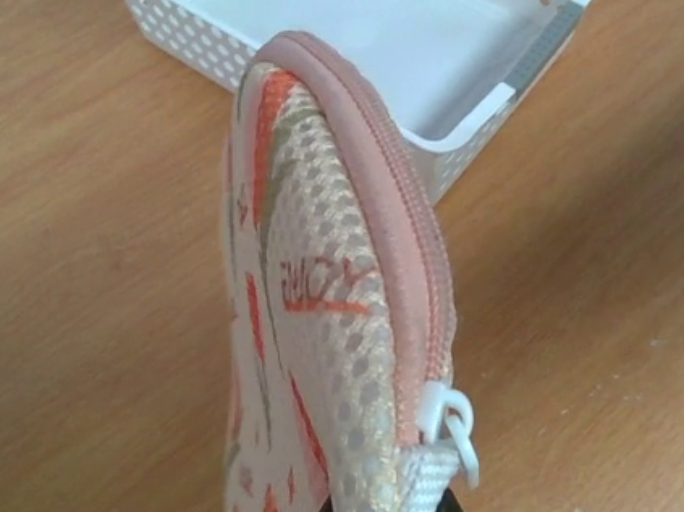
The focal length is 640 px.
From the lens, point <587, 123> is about 44.9 centimetres away.
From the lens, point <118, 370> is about 39.2 centimetres away.
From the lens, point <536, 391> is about 36.5 centimetres away.
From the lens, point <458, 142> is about 35.0 centimetres away.
